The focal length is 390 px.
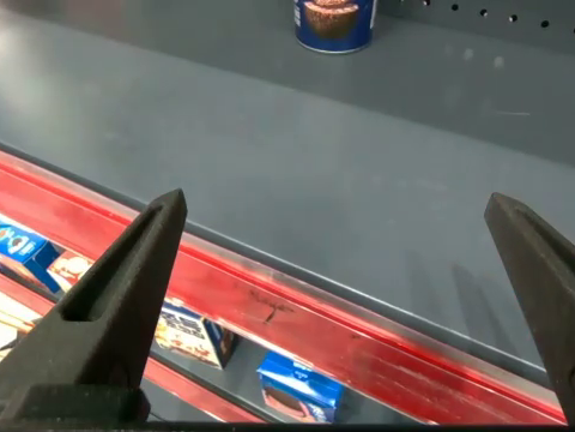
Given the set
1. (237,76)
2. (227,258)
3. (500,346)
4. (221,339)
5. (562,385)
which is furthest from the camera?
(221,339)

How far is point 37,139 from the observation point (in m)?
0.25

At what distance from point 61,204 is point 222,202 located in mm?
91

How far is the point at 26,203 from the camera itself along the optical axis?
239 mm

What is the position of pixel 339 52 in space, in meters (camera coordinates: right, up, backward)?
(0.039, 0.120, -0.289)

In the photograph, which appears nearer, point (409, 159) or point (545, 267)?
point (545, 267)

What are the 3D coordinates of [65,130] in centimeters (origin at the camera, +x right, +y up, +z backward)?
(-13.8, 5.3, -25.4)

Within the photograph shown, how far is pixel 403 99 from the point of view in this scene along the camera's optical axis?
9.96 inches

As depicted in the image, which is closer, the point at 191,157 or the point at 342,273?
the point at 342,273

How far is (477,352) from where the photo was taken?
0.503 ft

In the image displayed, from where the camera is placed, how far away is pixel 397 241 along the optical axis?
0.611ft

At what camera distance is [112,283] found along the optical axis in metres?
0.09

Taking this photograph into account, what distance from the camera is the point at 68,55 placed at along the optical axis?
311mm

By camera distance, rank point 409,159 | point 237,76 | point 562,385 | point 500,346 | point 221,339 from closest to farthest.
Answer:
point 562,385, point 500,346, point 409,159, point 237,76, point 221,339

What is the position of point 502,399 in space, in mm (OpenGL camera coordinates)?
(83, -71, -147)

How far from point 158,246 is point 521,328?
5.73 inches

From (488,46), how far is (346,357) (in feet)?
0.83

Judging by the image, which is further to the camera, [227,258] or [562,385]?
[227,258]

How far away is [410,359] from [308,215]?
8.2 cm

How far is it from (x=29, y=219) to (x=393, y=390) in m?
0.23

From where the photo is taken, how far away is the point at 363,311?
0.550ft

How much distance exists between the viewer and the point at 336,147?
9.00 inches

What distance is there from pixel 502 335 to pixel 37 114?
0.30 metres
